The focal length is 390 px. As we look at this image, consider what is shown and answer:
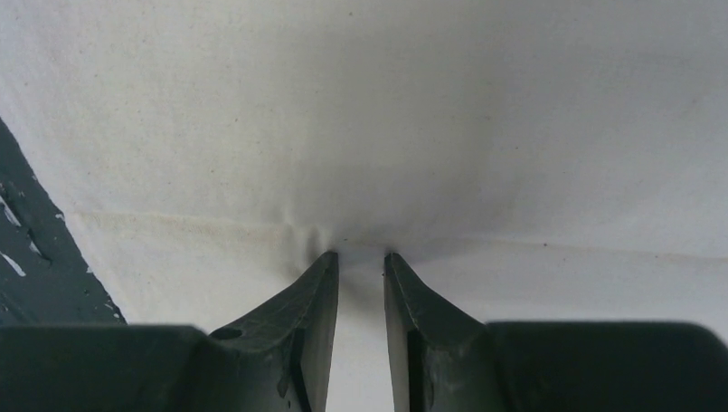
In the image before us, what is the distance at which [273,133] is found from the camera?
105 millimetres

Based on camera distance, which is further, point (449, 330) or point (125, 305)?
point (125, 305)

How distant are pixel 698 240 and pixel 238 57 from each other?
5.75 inches

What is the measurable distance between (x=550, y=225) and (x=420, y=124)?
0.06 meters

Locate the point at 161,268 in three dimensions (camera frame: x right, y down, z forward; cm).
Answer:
(-7.4, 2.3, 14.2)

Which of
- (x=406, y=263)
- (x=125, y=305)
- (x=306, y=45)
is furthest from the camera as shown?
(x=125, y=305)

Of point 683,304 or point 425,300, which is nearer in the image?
point 425,300

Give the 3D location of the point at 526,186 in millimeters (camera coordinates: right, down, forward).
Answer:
(47, -5, 112)

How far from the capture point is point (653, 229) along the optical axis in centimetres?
12.0

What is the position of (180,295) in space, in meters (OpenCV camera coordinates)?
(-0.071, 0.035, 0.151)

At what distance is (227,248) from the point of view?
0.438ft

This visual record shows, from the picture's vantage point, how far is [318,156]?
0.11 metres

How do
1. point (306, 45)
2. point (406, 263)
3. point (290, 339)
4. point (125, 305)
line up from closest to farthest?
point (290, 339) < point (306, 45) < point (406, 263) < point (125, 305)

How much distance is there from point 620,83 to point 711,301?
103 millimetres

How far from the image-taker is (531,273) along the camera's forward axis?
0.445 feet

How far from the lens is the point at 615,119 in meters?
0.10

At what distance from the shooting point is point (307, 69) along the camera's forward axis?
9.3cm

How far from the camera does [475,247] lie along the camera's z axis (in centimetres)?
12.9

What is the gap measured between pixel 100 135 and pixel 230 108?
0.127ft

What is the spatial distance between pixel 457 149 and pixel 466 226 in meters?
0.03

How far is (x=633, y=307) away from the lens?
0.14 m

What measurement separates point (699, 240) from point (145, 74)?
0.549 feet
